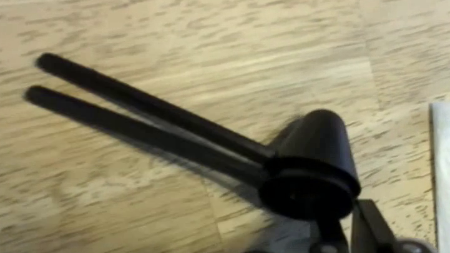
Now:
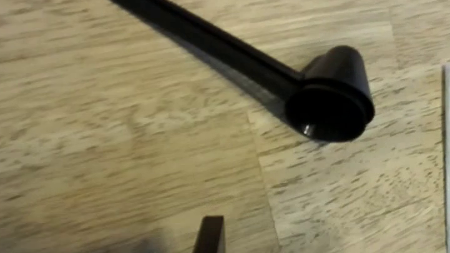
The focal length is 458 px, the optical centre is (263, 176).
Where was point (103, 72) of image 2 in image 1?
[20, 136]
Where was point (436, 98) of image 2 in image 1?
[423, 141]
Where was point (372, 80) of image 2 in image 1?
[350, 126]
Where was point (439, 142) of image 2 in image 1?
[428, 190]
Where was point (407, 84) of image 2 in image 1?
[390, 126]
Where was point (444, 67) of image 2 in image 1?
[431, 105]
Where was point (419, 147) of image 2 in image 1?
[406, 197]
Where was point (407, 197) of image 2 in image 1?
out of view
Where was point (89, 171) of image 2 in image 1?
out of view
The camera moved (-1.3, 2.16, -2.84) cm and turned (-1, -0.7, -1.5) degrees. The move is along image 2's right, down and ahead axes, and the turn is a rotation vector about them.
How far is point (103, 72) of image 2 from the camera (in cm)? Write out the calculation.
Same point in image 1: (20, 136)
Lens distortion: small
Without the rotation = (20, 136) rotated by (1, 0.7, 1.5) degrees = (28, 122)
Disparity in x = 28 − 103 = -75 px
Pixels from centre = 28 − 263 = -235 px
Depth = (focal length × move right − pixels from centre × move ahead) ÷ disparity = (458 × (-1.3) − (-235) × (-2.84)) ÷ (-75) = (-595.4 − 667.4) ÷ (-75) = -1262.8 ÷ (-75) = 16.8 cm
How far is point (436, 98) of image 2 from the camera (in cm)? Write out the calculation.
Same point in image 1: (423, 141)
Lens distortion: small
Without the rotation = (423, 141) rotated by (1, 0.7, 1.5) degrees = (431, 137)
Disparity in y = 137 − 98 = 39 px
Pixels from centre = 137 − 176 = -39 px
Depth = (focal length × move down − pixels from centre × move ahead) ÷ disparity = (458 × 2.16 − (-39) × (-2.84)) ÷ 39 = (989.28 − 110.76) ÷ 39 = 878.52 ÷ 39 = 22.5 cm
